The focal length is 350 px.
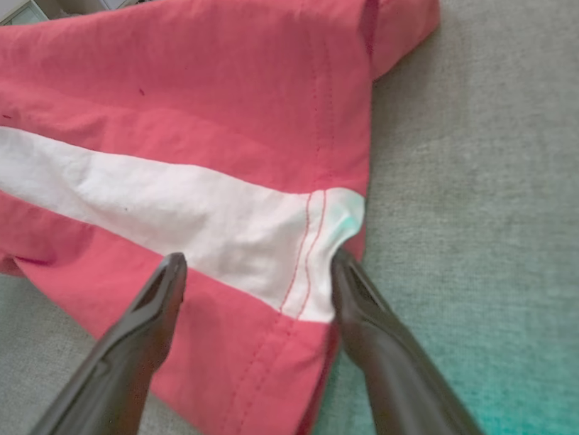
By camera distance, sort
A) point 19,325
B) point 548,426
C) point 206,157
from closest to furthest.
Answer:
point 548,426
point 206,157
point 19,325

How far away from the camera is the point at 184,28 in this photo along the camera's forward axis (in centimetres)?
12.9

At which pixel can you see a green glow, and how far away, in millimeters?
(506, 392), 81 millimeters

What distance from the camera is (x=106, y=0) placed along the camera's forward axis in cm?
229.8

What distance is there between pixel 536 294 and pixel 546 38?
10.5 centimetres

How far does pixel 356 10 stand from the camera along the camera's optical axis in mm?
111

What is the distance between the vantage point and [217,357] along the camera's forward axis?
102 millimetres

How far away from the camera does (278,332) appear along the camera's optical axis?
102mm

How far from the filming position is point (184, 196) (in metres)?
0.125

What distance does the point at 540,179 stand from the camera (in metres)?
0.106

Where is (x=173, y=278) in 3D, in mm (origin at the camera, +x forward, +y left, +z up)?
(94, 32, -17)

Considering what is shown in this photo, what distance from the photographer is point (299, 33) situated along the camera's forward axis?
116 millimetres

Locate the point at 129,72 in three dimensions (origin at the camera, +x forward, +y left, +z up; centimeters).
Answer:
(14.5, 6.8, 6.2)

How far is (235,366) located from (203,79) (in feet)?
0.346

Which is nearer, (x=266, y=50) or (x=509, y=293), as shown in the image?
(x=509, y=293)

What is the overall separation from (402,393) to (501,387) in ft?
0.104

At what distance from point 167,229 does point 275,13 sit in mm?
82

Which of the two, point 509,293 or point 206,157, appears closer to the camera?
point 509,293
